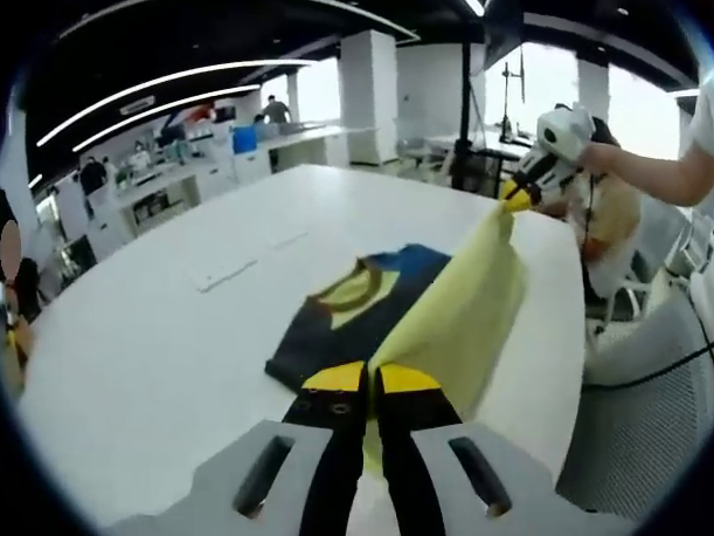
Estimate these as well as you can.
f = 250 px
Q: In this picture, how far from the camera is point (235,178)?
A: 2.04 m
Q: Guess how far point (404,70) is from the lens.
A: 3.77 m
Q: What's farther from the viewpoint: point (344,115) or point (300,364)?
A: point (344,115)
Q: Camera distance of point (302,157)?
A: 3.13 m
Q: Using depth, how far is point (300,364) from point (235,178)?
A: 2.29 m
